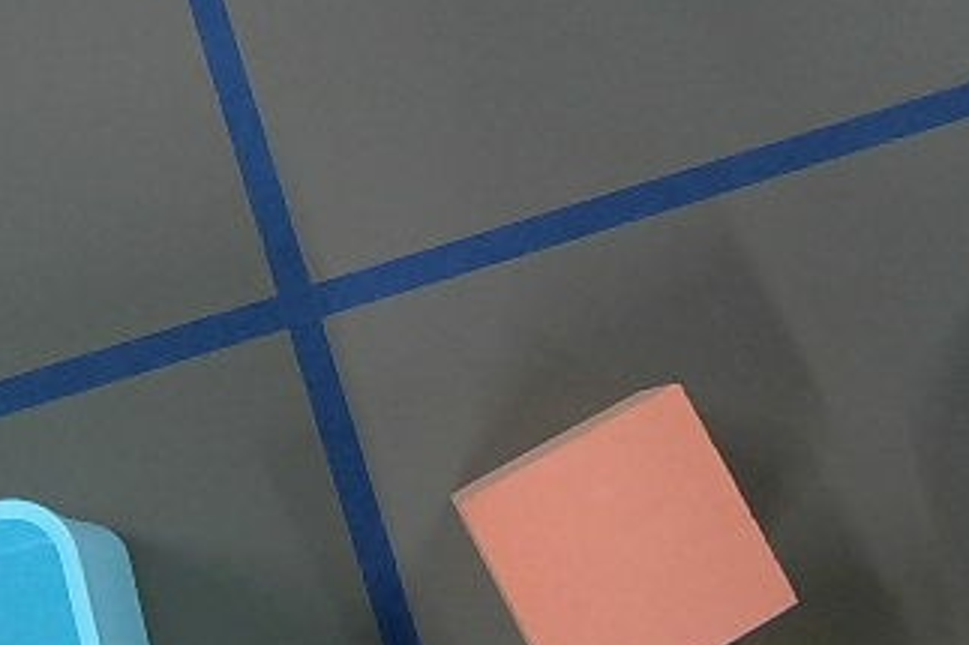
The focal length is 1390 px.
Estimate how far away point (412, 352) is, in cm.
39.9
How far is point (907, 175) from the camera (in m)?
0.411
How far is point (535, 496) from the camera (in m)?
0.337
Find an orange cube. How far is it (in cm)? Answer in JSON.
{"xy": [619, 538], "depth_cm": 33.6}
